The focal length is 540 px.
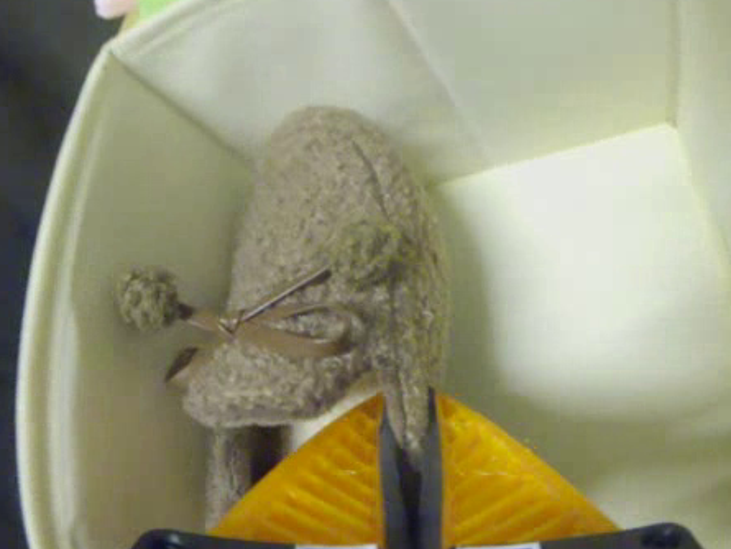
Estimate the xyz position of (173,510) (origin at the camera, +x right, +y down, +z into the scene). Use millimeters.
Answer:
(-65, 93, 157)

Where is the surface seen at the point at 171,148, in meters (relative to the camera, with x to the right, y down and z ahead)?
(-0.076, -0.053, 0.195)

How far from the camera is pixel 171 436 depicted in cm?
16.7

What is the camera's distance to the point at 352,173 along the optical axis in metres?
0.164

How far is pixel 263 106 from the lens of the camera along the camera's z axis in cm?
20.0

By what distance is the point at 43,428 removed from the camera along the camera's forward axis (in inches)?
4.99

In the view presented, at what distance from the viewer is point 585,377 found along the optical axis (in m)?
0.202

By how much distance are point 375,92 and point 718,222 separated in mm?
150

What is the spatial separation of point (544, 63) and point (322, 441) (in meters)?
0.160

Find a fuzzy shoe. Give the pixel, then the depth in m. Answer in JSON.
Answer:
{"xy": [334, 273], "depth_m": 0.146}

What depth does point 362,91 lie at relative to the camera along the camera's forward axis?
191mm

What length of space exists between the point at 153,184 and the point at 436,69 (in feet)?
0.375

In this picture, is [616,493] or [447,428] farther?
[616,493]

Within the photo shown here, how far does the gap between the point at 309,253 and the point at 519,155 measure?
0.123 meters

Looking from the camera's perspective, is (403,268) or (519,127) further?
(519,127)

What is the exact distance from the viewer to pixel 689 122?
179mm

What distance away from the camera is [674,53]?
160mm
